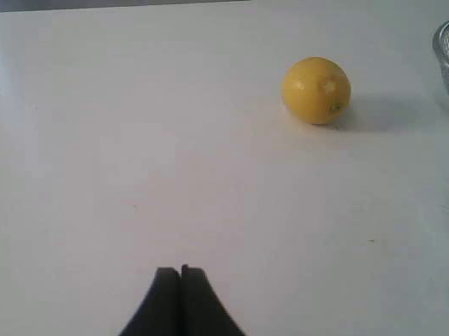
The real width of the lemon at pixel <316, 90> is roughly 6.4 centimetres.
The distance between the lens and the lemon at pixel <316, 90> is 37.3 centimetres.
